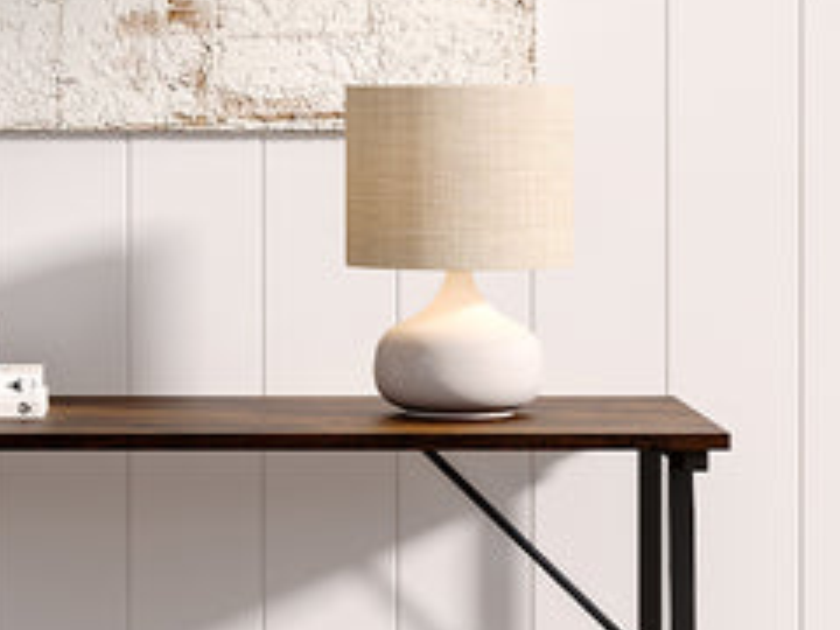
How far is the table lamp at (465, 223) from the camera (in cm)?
314.8
